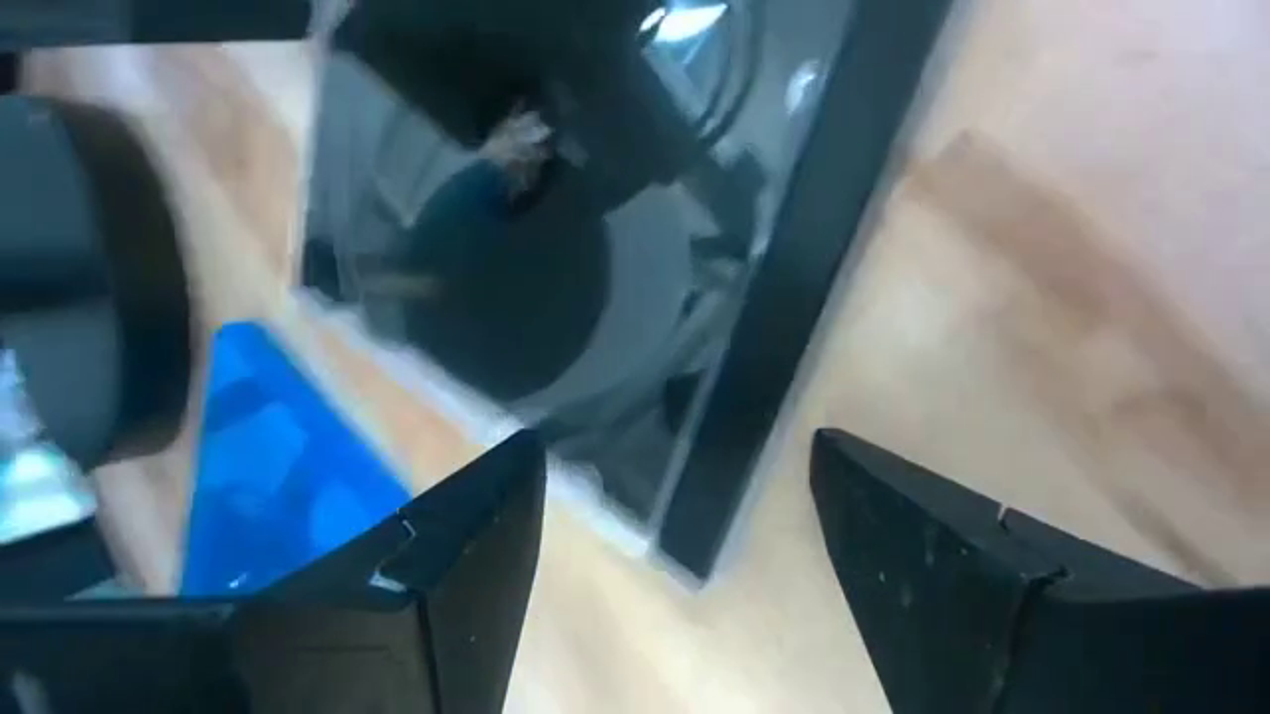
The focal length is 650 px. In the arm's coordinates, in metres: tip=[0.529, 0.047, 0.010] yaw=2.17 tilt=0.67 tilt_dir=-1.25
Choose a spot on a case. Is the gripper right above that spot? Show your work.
Case: at (693, 546)
Where the gripper would land: (743, 442)
Gap right in the image ≈ -0.011 m
Gap up in the image ≈ -0.024 m
Image right, in the arm's axes = (cos(yaw), sin(yaw)) = (cos(2.17), sin(2.17)) = (-0.564, 0.826)
Image up, in the arm's axes = (-sin(yaw), cos(yaw)) = (-0.826, -0.564)
Move = gap right * image right + gap up * image up = -0.011 * (-0.564, 0.826) + (-0.024) * (-0.826, -0.564) = (0.026, 0.004) m
Target = tip + move = (0.529, 0.047) + (0.026, 0.004) = (0.555, 0.051) m
Length of the move = sqrt(0.026^2 + 0.004^2) = 0.026 m
Lined up (within 0.02 m)? 0.026 >= 0.02, so no
